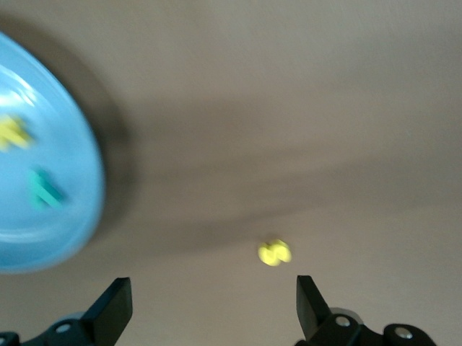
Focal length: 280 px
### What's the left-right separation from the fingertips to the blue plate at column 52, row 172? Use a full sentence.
The side offset from the fingertips to the blue plate at column 52, row 172 works out to 5.3 in left.

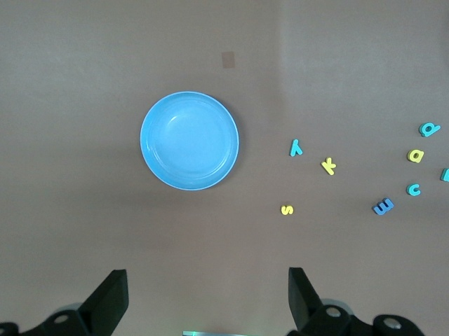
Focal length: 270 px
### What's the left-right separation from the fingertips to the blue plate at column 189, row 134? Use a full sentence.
The side offset from the fingertips to the blue plate at column 189, row 134 works out to 2.6 in left.

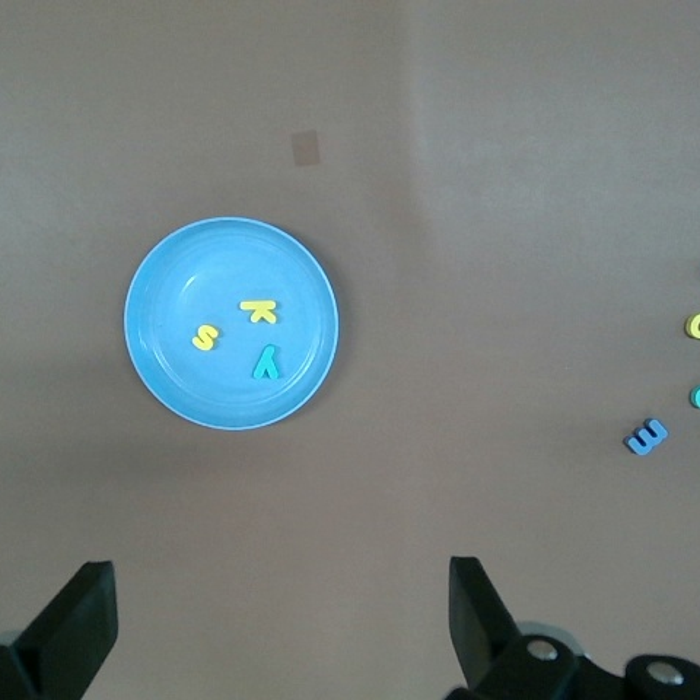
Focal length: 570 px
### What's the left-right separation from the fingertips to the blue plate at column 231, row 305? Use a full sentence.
The side offset from the fingertips to the blue plate at column 231, row 305 works out to 3.0 in left.

